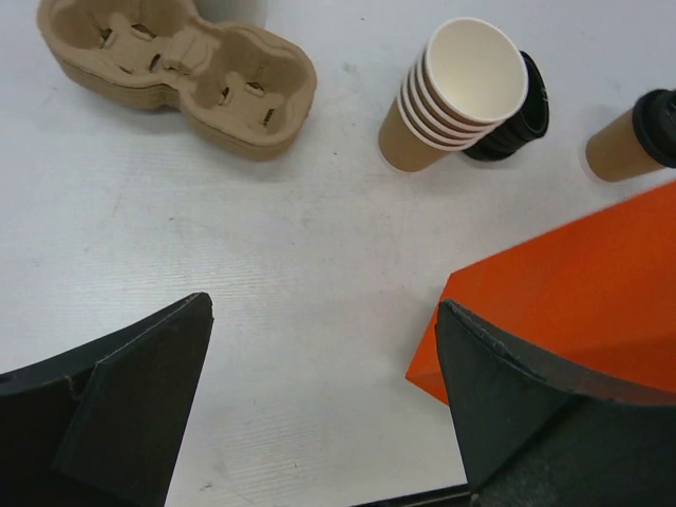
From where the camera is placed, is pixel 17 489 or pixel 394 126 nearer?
pixel 17 489

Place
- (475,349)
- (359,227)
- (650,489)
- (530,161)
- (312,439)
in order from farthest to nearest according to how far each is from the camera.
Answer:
(530,161), (359,227), (312,439), (475,349), (650,489)

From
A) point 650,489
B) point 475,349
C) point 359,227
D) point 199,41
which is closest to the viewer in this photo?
point 650,489

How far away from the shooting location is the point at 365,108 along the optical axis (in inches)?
17.84

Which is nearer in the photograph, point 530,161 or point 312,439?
point 312,439

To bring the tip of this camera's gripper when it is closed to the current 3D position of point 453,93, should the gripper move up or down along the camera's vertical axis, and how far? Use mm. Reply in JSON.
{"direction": "up", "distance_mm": 140}

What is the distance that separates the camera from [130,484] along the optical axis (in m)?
0.093

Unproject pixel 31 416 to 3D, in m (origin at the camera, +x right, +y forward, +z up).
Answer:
(-0.047, 0.063, -0.024)

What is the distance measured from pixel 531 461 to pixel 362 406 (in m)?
0.331

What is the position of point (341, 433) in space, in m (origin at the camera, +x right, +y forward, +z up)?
(0.005, 0.379, -0.161)

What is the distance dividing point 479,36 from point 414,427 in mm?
348

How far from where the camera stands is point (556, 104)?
1.722 feet

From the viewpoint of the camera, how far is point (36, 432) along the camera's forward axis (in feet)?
0.211

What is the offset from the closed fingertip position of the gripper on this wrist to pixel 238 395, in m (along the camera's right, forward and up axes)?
(-0.081, 0.214, -0.103)

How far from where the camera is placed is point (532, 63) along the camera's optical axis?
16.94 inches

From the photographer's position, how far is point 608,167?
0.486 meters

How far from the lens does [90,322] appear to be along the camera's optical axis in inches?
13.63

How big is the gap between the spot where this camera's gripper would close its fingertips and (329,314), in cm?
25.2

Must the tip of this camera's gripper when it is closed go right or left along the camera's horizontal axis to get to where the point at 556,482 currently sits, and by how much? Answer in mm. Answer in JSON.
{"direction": "right", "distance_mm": 42}

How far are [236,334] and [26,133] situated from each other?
25.6cm

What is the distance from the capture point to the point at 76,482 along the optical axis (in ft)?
0.247

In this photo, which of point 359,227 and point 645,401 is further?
point 359,227

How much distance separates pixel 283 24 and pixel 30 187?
29.8cm

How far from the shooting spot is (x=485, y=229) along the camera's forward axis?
0.461 metres

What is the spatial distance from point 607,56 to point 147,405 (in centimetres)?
70.3

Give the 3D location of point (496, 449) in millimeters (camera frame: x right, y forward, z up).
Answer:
(36, 91, -42)

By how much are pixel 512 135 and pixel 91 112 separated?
407 mm
